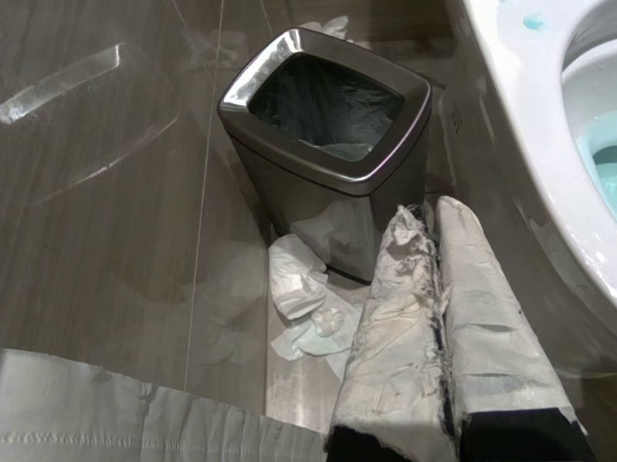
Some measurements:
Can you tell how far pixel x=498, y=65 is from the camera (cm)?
Approximately 42.7 centimetres
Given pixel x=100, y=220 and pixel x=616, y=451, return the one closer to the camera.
Pixel x=100, y=220
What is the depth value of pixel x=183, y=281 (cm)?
Approximately 48.7 centimetres
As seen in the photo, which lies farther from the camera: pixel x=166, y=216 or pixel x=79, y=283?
Pixel x=166, y=216
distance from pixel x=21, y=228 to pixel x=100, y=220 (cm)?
Approximately 7.6 centimetres
